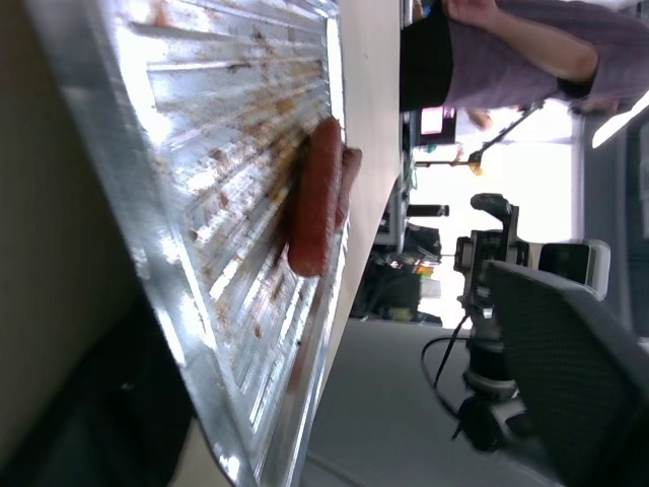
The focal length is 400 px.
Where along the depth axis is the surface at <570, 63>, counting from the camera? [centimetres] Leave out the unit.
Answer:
94.1
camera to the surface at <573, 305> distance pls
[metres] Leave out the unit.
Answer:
0.069
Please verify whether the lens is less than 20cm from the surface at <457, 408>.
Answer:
No.
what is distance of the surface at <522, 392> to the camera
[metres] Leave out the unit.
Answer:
0.084
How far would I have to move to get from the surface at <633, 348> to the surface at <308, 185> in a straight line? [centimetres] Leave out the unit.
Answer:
10.6
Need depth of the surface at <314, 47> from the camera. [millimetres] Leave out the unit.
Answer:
193
